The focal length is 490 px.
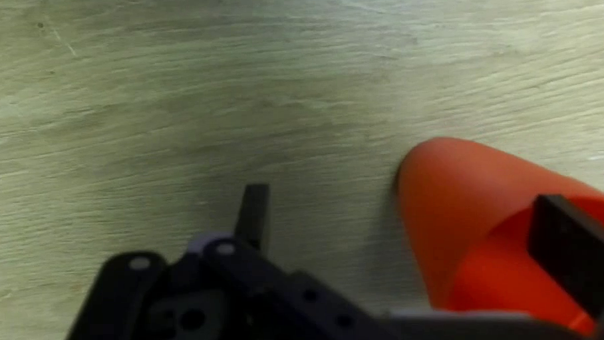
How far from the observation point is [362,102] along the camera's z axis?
282mm

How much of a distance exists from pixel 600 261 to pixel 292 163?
187 mm

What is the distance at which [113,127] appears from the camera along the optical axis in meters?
0.281

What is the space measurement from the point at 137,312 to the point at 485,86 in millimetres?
245

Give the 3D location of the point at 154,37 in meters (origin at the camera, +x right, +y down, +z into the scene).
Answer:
(-0.081, -0.073, 0.267)

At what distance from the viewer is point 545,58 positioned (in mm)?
278

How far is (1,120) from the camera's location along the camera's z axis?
0.908 ft

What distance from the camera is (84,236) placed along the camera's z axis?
30.0cm

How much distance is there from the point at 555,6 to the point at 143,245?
0.278 m

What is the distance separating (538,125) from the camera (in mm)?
290

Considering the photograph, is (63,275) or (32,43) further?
(63,275)

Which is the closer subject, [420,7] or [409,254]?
[420,7]

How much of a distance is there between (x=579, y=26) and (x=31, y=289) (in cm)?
36.4

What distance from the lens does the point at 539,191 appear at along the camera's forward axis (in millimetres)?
187

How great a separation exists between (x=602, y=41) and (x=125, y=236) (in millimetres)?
303

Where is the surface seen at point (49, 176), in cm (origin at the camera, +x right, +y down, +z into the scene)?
(-14.9, 0.4, 28.8)

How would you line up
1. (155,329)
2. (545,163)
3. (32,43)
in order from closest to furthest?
(155,329) < (32,43) < (545,163)

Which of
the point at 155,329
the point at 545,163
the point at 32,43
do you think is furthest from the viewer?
the point at 545,163

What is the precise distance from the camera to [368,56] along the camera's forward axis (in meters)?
0.274

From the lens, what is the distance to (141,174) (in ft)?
0.951

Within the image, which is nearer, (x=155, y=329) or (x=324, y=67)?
(x=155, y=329)

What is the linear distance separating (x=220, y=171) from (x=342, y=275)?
103 mm

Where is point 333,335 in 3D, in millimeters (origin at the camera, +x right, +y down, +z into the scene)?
(5, 28, 82)
